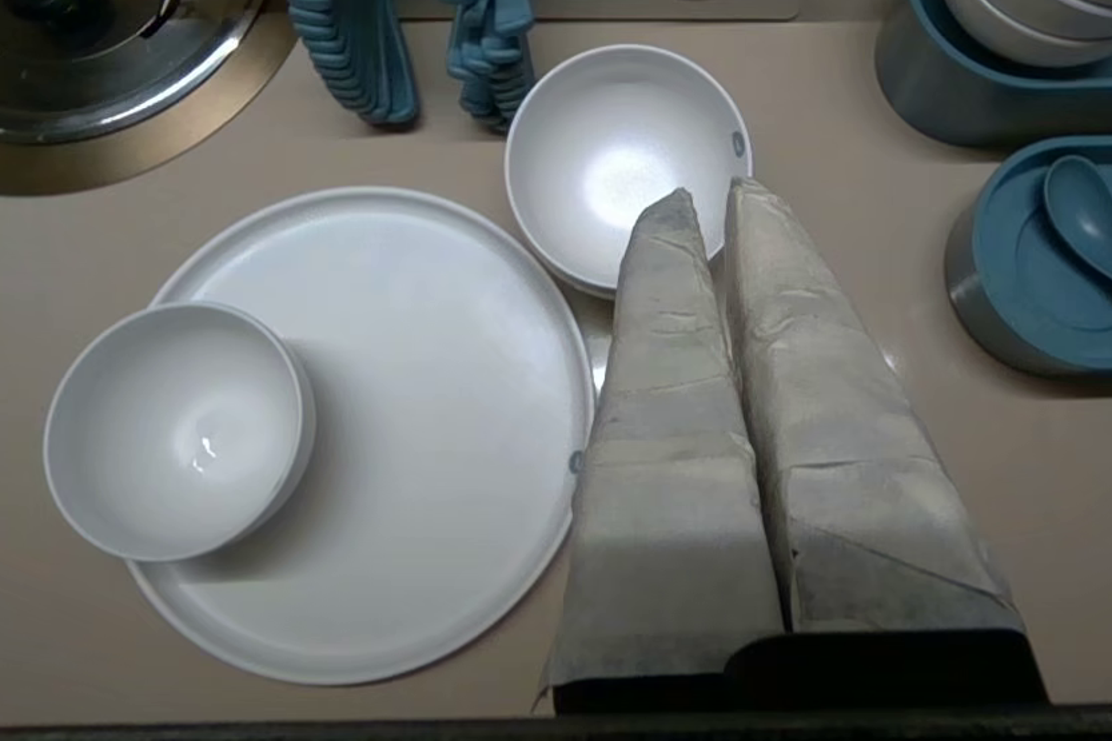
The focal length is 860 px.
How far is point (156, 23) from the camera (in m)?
0.51
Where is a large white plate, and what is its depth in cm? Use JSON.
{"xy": [409, 298], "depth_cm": 46.6}
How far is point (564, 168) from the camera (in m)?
0.43
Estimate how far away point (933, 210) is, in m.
0.48
